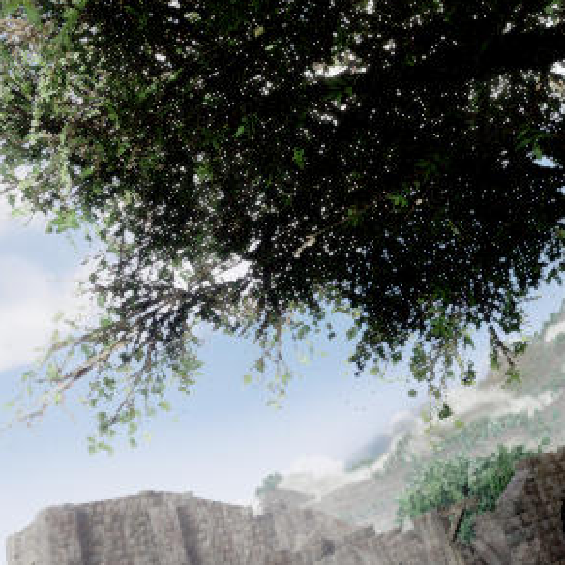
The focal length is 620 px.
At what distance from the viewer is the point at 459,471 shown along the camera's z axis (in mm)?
49750

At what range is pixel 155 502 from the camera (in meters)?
34.2

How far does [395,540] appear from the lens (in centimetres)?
3210

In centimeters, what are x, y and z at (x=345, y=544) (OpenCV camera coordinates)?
(421, 1746, 3899)

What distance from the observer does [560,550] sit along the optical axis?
1924cm

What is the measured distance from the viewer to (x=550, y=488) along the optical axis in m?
20.9

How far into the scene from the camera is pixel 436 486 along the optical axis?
1892 inches

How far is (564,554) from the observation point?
19251 mm

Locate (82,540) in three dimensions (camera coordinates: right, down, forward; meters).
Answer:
(-9.33, 12.77, 31.29)

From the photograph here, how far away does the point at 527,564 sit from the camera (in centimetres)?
1812

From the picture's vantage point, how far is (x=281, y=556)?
61.1 ft
